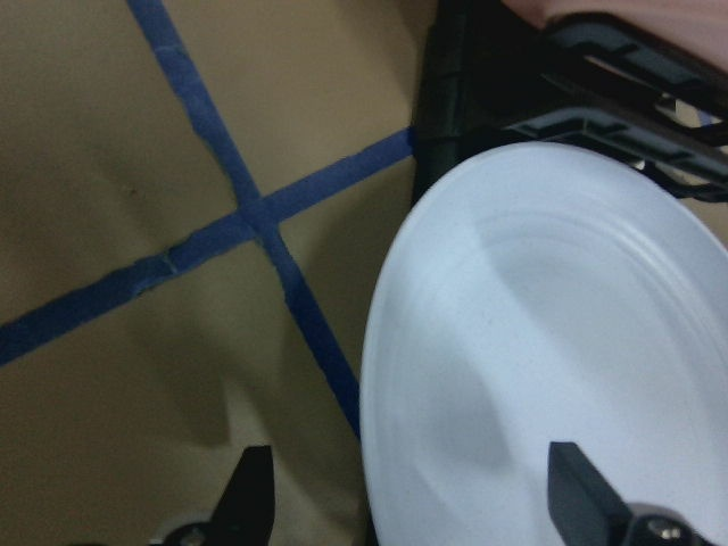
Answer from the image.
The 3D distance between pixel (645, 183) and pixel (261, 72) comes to 5.9 inches.
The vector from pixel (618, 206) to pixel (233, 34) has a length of 6.2 inches.
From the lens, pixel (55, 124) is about 5.9 inches away.
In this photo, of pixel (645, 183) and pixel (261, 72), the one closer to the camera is pixel (261, 72).
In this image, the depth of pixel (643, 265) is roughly 8.7 inches.
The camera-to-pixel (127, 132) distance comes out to 6.2 inches.
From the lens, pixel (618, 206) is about 8.2 inches away.
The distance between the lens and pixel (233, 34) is 6.8 inches.
